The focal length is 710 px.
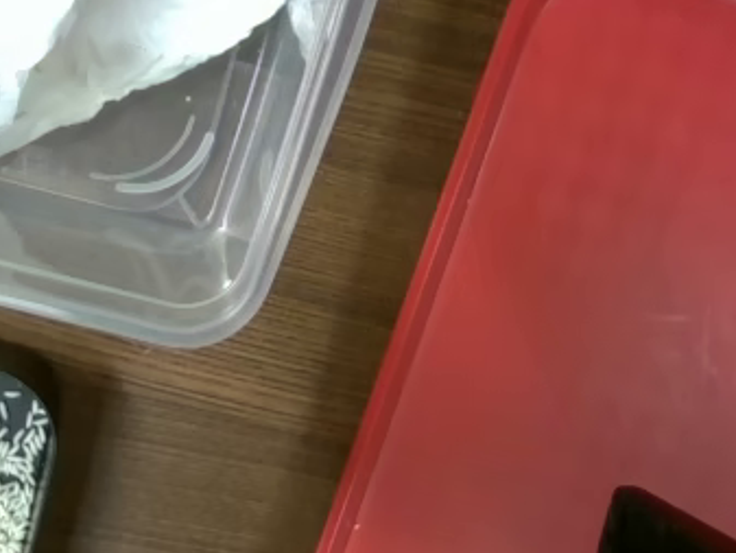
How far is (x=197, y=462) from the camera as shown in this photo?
27.0cm

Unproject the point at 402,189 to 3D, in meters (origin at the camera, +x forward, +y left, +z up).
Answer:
(0.263, -0.012, 0.032)

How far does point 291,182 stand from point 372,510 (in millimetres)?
173

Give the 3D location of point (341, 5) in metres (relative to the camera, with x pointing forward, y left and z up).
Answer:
(0.148, 0.006, 0.056)

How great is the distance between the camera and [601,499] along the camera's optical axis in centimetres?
30.4

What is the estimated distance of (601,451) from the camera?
0.299 m

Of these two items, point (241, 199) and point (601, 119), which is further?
point (601, 119)

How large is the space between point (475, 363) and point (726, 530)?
0.443 ft

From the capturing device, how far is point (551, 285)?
10.97 inches

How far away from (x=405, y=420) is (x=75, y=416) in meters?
0.126

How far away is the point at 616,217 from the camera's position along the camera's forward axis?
0.278 meters

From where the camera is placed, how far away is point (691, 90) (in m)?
0.273

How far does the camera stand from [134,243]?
239mm

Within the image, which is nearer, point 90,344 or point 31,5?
point 31,5

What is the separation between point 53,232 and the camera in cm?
23.2

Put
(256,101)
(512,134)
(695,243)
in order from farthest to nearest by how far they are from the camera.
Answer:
(695,243)
(512,134)
(256,101)

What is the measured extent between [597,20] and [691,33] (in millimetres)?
35

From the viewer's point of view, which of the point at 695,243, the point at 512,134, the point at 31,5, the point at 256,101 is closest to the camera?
the point at 31,5

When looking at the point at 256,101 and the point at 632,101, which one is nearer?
the point at 256,101

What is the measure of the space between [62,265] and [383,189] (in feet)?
0.382

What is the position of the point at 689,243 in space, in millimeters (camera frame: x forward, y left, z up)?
(286, -119, 12)

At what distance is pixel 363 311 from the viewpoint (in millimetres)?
270

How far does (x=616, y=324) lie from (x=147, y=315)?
0.198m
